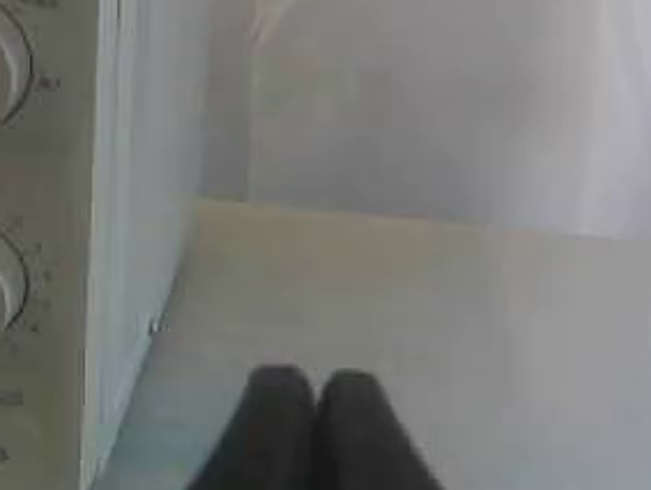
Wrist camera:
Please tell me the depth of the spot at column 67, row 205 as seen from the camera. Approx. 338 mm.
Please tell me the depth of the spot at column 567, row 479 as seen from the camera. Approx. 463 mm.
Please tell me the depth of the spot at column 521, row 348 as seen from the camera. Approx. 564 mm.
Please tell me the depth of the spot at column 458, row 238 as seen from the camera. Approx. 691 mm.
